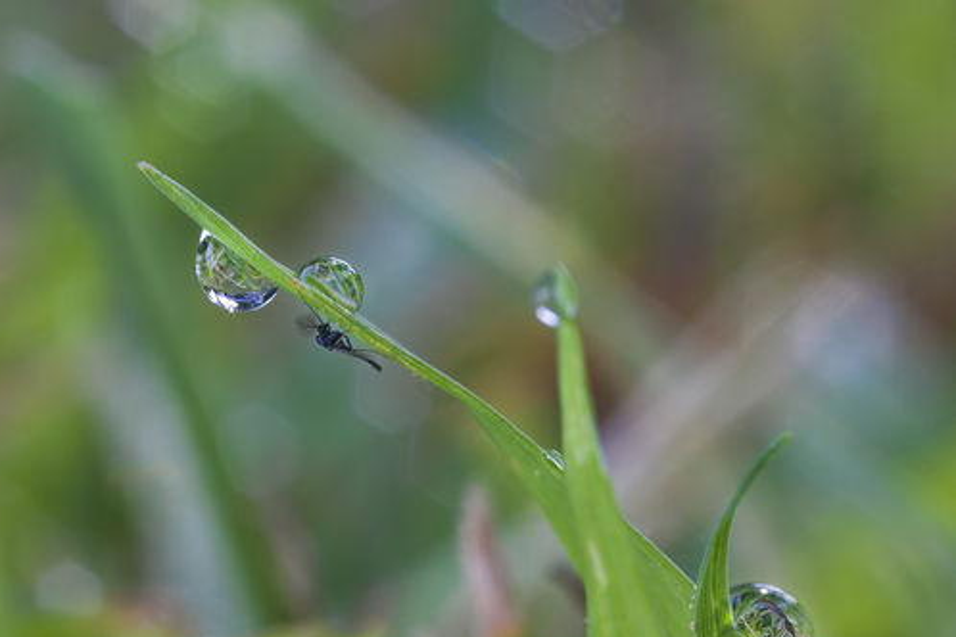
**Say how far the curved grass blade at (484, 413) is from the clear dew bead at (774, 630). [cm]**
1.0 cm

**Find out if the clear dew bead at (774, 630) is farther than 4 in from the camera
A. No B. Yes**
A

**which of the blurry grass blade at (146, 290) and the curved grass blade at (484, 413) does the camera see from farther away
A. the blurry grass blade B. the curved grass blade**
A

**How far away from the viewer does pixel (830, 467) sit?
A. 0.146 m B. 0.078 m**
B

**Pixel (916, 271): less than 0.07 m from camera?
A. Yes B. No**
B

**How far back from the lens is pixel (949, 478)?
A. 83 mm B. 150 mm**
A

